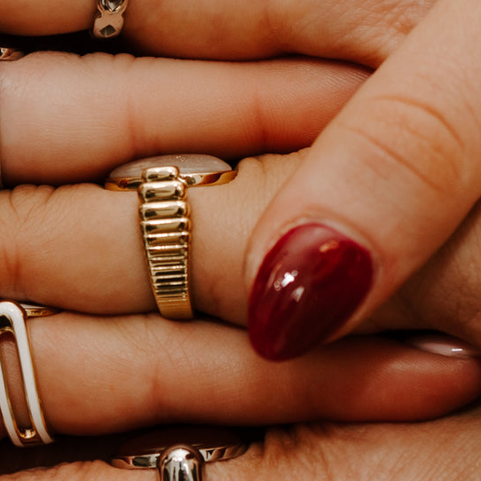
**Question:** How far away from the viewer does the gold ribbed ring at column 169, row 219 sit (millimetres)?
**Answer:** 161

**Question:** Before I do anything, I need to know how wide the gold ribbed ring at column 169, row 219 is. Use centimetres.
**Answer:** 1.9

